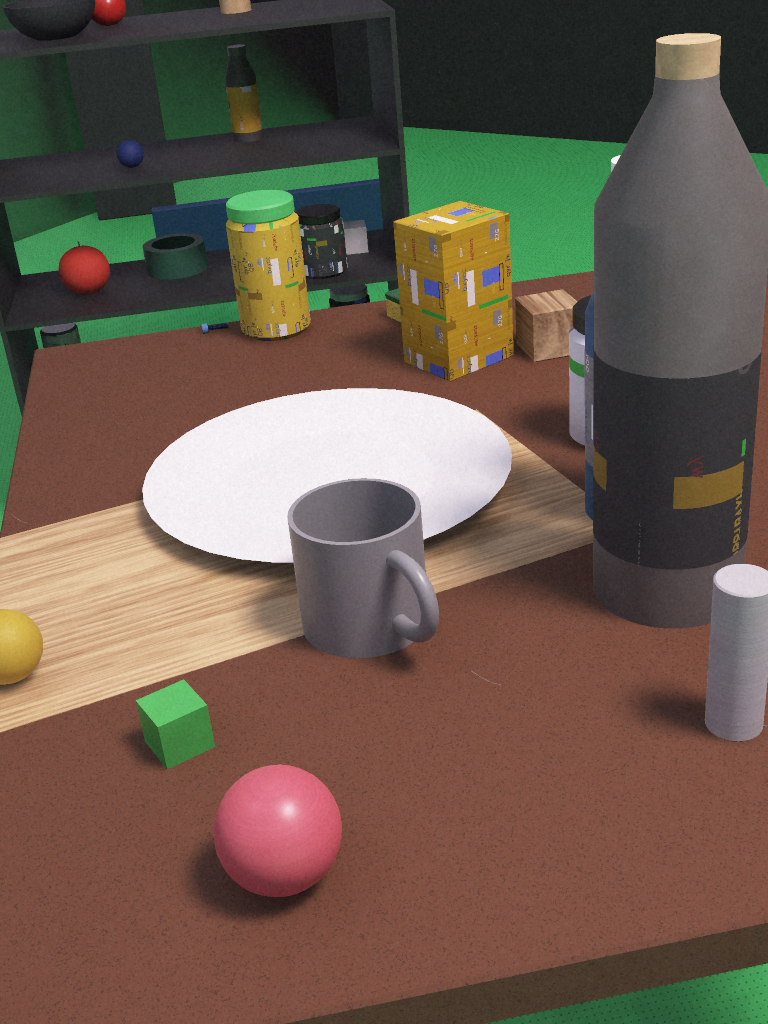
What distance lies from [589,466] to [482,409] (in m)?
0.194

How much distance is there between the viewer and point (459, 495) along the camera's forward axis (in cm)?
82.6

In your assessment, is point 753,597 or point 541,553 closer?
point 753,597

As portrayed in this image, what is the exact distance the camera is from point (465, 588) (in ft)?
2.456

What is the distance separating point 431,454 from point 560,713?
0.995 ft

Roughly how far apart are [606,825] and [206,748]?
20.9 cm

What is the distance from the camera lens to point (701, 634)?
27.10 inches

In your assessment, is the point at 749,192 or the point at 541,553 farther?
the point at 541,553

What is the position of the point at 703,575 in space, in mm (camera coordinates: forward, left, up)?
(679, -178, -35)

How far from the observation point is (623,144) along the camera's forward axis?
4.331 metres

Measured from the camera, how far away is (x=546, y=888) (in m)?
0.537

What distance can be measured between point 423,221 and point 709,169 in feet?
1.441

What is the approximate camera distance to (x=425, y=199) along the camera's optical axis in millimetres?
3922

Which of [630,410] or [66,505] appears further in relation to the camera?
[66,505]

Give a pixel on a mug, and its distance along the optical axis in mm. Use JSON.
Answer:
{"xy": [365, 575], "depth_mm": 667}

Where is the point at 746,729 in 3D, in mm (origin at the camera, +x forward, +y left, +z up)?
(604, -179, -108)

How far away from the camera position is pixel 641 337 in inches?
24.28

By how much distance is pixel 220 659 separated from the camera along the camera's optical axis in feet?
2.311

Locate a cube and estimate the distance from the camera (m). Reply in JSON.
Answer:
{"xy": [175, 723], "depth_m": 0.617}
